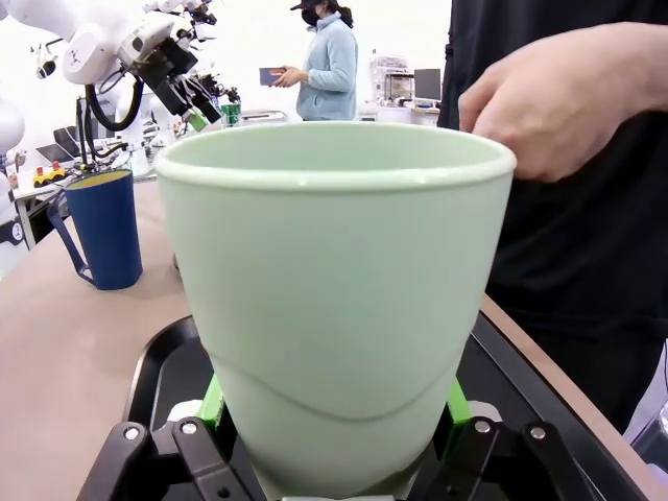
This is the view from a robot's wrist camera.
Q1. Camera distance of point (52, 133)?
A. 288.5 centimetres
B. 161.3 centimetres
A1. A

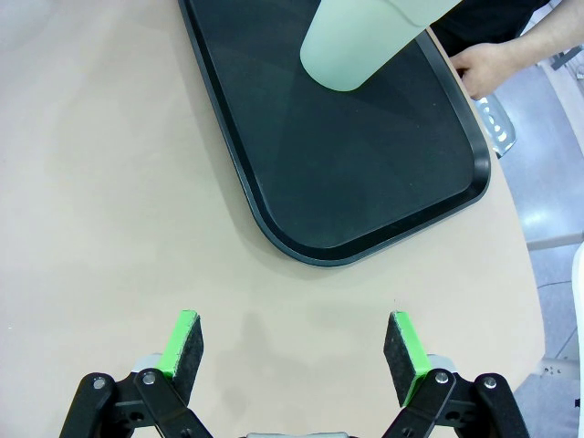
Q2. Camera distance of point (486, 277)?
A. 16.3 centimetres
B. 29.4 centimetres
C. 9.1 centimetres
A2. B

